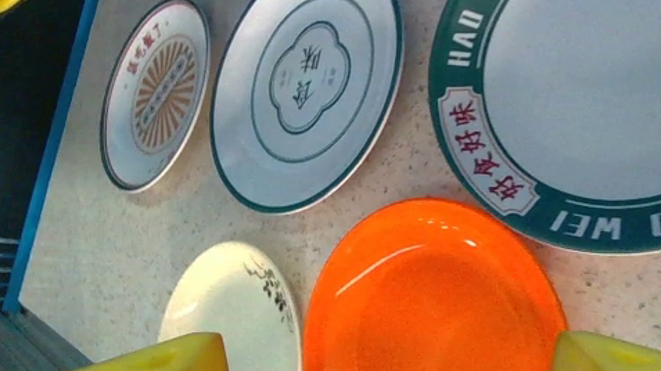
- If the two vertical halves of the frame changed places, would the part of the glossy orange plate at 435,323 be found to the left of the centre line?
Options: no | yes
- yes
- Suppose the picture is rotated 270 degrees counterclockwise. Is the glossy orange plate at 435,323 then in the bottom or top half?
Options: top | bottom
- bottom
